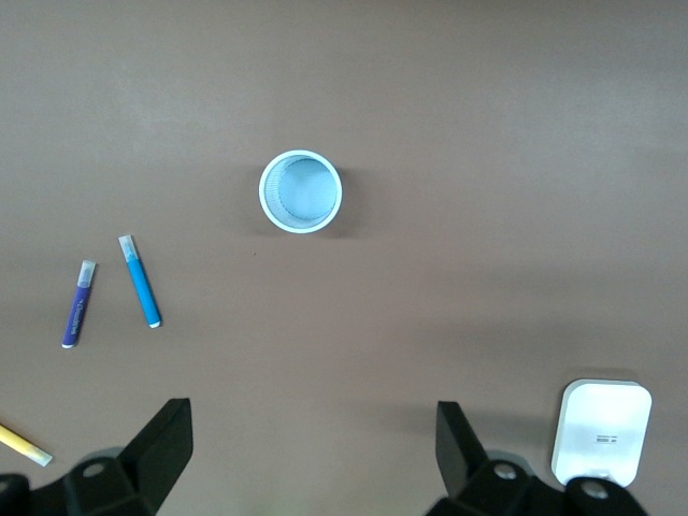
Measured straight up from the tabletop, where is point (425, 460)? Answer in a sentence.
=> Measured up from the tabletop, point (425, 460) is at 0.0cm.
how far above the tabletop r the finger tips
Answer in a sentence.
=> To bring its tips level with the tabletop, the hand must descend 40.3cm.
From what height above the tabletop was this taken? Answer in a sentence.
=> The camera is 55.3cm above the tabletop.
